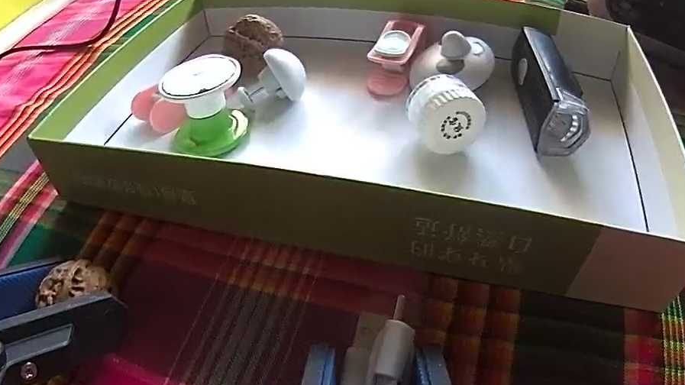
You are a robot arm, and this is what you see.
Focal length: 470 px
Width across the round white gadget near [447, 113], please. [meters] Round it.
~0.03 meters
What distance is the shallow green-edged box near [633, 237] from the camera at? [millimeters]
~111 millimeters
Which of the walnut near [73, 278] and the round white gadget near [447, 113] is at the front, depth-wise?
the walnut
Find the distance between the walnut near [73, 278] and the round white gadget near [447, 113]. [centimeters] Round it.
~14 centimeters
